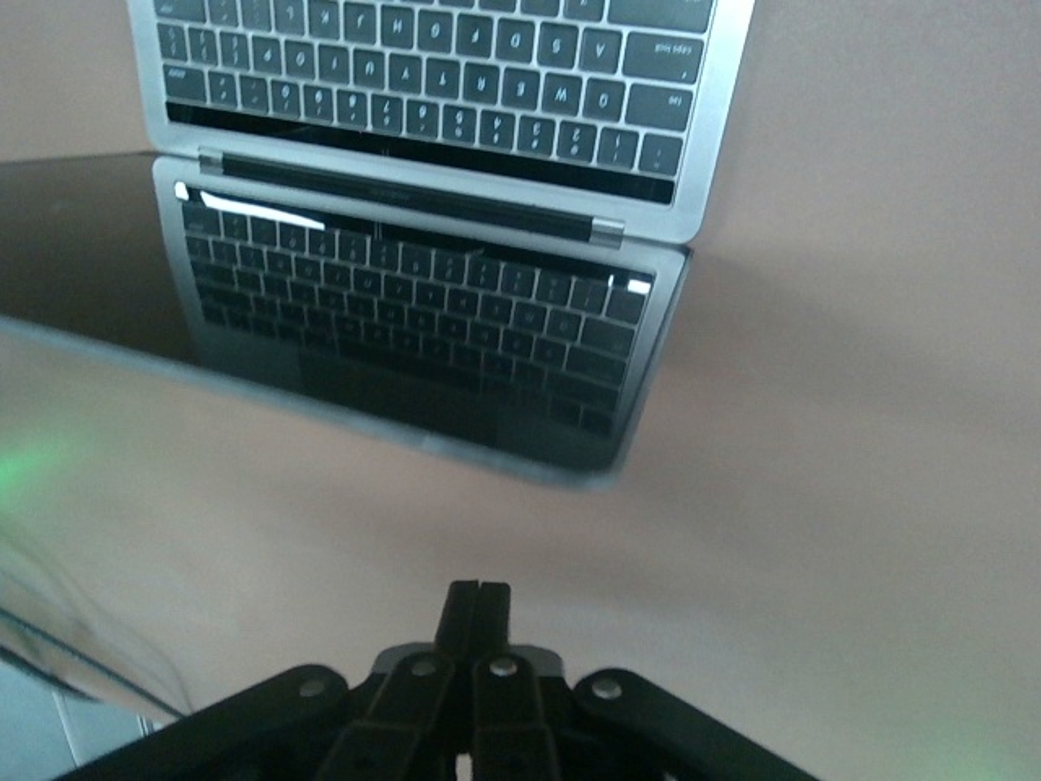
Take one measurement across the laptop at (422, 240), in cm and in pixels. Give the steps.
Actual span ≈ 23.6 cm
Edge pixels: (166, 240), (687, 240)
Apparent span = 687 − 166 = 521 px
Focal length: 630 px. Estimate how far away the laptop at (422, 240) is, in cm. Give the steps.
Depth = focal length × actual span ÷ apparent span = 630 × 23.6 ÷ 521 = 28.5 cm
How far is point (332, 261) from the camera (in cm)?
27.7
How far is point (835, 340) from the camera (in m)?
0.287
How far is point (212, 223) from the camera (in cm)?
29.8
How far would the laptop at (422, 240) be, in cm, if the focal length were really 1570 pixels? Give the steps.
Depth = focal length × actual span ÷ apparent span = 1570 × 23.6 ÷ 521 = 71.1 cm
